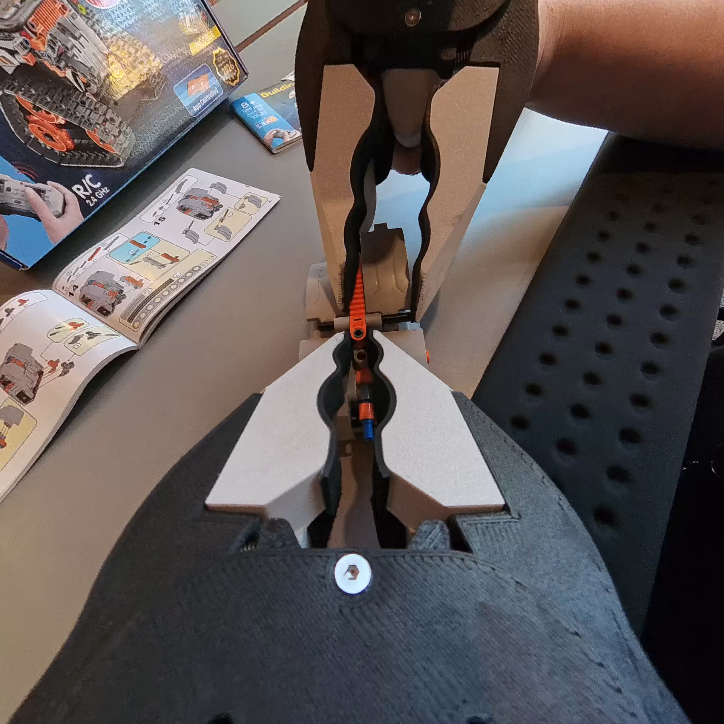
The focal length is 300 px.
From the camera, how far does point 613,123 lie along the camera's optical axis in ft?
0.71

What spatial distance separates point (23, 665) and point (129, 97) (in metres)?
0.42

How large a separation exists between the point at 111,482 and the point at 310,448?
19.6 centimetres

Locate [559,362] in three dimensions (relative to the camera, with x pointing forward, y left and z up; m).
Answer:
(0.173, -0.113, 0.000)

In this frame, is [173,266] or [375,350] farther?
[173,266]

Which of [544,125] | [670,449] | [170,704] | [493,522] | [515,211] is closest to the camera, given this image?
[170,704]

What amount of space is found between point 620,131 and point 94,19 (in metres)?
0.44

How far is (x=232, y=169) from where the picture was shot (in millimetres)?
324

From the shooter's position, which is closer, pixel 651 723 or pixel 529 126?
pixel 651 723

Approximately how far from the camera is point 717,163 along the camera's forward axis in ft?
0.73

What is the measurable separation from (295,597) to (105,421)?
238 mm

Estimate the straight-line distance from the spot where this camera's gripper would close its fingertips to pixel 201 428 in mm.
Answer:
132

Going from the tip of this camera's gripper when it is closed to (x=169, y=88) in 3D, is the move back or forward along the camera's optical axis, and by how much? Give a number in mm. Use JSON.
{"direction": "forward", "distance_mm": 151}

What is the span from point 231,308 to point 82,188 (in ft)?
0.61

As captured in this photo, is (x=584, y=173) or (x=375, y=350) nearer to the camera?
(x=375, y=350)

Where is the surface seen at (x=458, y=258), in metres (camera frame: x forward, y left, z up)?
(0.238, -0.076, 0.081)

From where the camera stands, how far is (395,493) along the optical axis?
0.229 ft

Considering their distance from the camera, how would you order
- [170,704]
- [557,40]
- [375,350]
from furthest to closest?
[557,40] > [375,350] > [170,704]

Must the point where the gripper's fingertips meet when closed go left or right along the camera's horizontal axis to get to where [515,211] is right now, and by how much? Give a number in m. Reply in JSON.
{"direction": "right", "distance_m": 0.128}

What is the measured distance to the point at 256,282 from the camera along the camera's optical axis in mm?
253

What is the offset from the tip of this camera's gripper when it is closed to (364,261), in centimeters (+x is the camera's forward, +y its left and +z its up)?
(1.3, -0.2, 4.1)

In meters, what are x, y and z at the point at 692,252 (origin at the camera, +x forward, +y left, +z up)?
(0.194, -0.211, 0.070)

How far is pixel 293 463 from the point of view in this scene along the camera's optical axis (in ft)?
0.24

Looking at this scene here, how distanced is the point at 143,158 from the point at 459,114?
32.7 cm

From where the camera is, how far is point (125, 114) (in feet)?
0.93

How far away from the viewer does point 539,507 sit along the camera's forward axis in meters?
0.06

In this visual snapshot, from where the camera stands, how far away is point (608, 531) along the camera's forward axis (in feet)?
0.45
